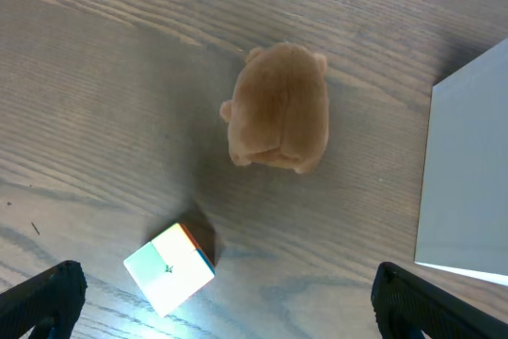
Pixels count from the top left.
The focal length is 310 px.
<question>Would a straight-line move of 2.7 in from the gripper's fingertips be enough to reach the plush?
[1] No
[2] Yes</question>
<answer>[1]</answer>
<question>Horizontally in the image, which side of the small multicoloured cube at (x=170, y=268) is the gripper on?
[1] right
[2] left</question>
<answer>[1]</answer>
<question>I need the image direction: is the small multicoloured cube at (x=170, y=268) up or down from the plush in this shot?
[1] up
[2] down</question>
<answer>[2]</answer>
